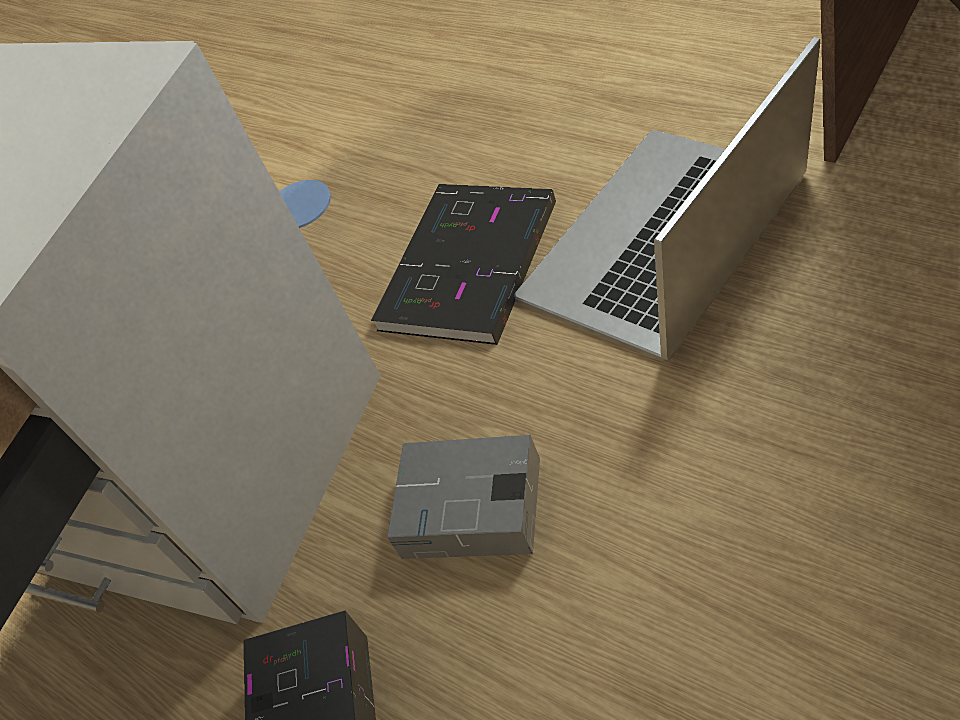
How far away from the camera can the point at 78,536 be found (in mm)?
1005

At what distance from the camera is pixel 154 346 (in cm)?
88.6

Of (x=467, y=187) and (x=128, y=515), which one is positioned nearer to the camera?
(x=128, y=515)

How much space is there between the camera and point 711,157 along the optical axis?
51.42 inches

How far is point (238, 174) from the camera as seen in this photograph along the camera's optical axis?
0.962 meters

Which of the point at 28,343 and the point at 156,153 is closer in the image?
the point at 28,343

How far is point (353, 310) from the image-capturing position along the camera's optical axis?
1.324 metres

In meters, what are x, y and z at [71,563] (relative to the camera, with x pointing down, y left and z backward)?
(0.211, 0.424, -1.097)

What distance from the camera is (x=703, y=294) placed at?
1141 mm

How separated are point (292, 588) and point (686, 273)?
0.518 metres

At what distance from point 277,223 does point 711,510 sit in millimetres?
504

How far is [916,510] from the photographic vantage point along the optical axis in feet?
3.175

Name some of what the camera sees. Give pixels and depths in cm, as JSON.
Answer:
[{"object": "book", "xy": [465, 263], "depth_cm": 129.2}, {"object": "box", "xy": [465, 498], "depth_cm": 104.9}]

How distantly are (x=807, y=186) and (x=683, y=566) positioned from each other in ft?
1.686

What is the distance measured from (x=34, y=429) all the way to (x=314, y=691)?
1.107 feet

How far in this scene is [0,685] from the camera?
43.91 inches

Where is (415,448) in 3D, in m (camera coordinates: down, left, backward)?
(0.093, 0.067, -1.104)

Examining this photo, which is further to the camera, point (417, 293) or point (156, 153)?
point (417, 293)
